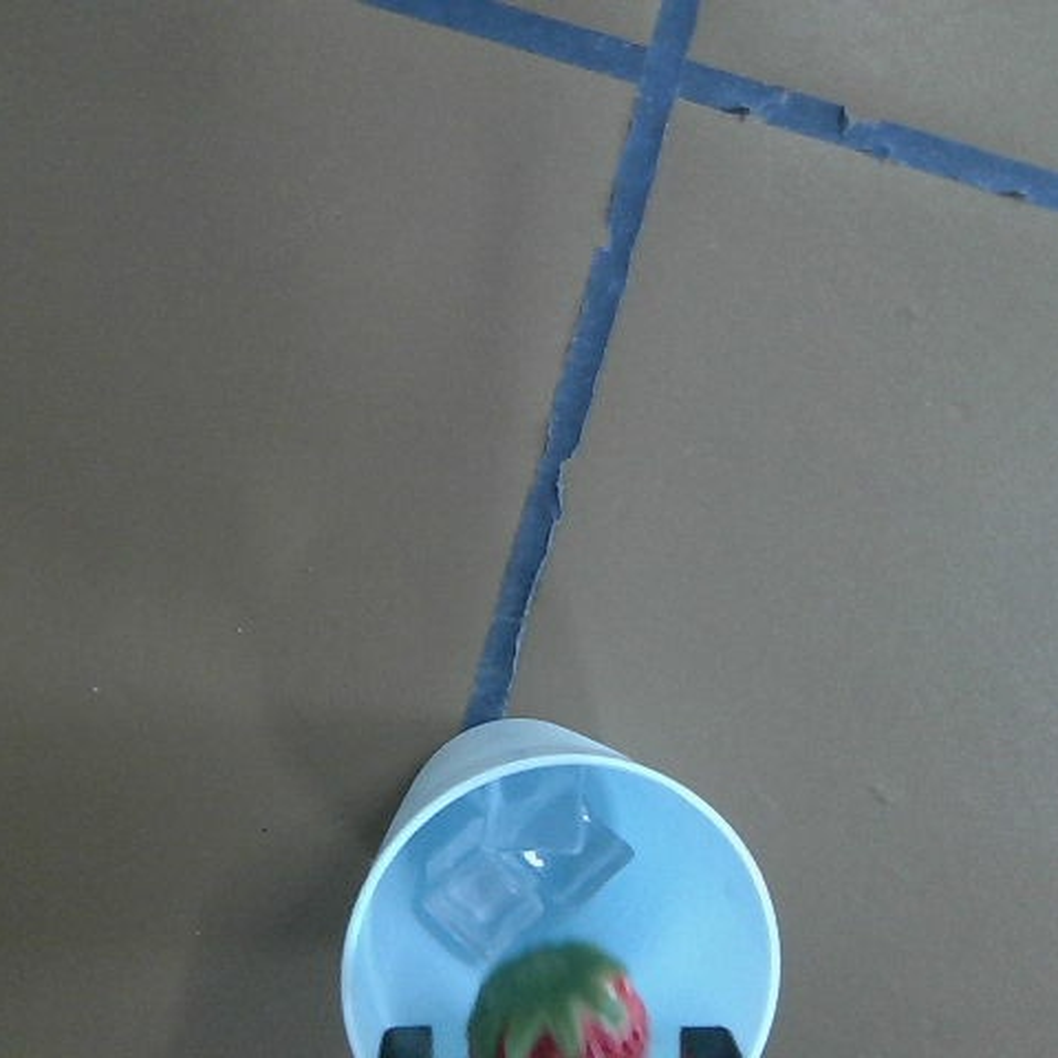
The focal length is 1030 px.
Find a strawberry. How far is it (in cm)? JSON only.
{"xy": [560, 1001], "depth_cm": 17.8}
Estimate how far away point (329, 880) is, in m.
0.26
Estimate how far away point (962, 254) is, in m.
0.26
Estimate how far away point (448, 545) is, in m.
0.26
